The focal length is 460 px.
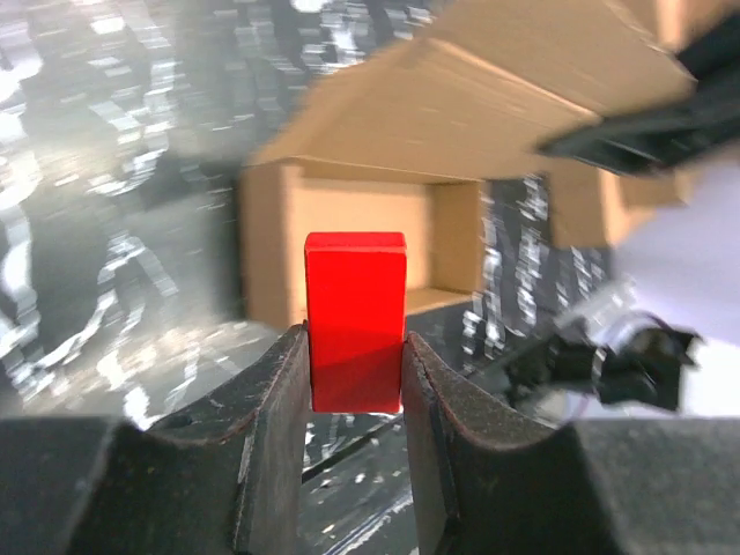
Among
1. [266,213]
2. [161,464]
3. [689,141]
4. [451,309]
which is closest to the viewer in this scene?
[161,464]

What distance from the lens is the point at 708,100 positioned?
260 mm

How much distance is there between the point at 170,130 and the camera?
24.4cm

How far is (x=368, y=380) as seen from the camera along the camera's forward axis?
140 millimetres

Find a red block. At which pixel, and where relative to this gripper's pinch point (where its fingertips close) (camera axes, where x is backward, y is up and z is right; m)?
(354, 322), offset (0.018, 0.007, 0.000)

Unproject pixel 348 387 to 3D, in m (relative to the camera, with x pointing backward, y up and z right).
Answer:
(-0.141, -0.033, -0.004)

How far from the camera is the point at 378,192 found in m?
0.349

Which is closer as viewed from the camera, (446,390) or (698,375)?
(446,390)

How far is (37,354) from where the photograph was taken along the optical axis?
208 millimetres

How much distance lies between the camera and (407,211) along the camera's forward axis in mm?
372

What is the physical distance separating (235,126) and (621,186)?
0.465 metres

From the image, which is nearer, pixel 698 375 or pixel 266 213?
pixel 266 213

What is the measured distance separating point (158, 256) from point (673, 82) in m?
0.298

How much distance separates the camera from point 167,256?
9.67 inches

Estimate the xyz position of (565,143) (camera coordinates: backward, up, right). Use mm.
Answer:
(-296, 90, 134)

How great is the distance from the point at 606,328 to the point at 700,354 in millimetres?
251

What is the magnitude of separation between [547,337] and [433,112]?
414mm

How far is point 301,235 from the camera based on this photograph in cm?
30.3
